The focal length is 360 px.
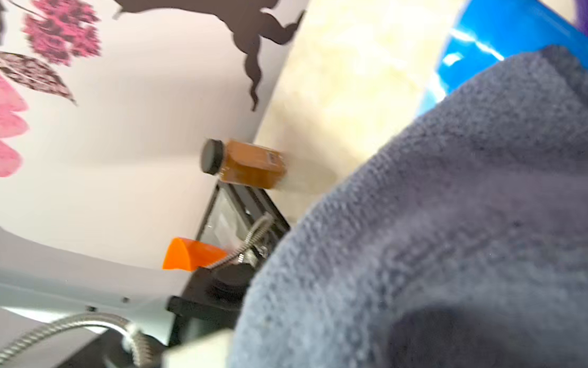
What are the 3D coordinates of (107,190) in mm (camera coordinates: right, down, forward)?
(-293, 8, 622)

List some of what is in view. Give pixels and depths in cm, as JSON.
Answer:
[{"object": "amber bottle", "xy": [252, 163], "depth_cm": 48.2}]

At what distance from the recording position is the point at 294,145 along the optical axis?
0.504 meters

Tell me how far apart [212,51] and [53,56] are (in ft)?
0.658

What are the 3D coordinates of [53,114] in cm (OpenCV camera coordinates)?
(-32.4, -8.9, 53.8)

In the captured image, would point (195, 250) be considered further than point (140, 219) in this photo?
No

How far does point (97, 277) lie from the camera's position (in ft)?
1.128

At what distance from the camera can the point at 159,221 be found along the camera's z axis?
0.691m

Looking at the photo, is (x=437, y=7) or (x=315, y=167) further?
(x=315, y=167)

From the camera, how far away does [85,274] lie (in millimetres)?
342

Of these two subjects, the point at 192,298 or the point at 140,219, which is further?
the point at 140,219

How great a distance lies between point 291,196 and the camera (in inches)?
19.38

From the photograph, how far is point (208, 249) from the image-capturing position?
568 mm

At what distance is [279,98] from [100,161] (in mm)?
290

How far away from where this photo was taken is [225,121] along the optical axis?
64.7 cm

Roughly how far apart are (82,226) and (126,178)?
101mm

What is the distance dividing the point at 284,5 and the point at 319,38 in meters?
0.141

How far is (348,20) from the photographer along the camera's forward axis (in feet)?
1.459
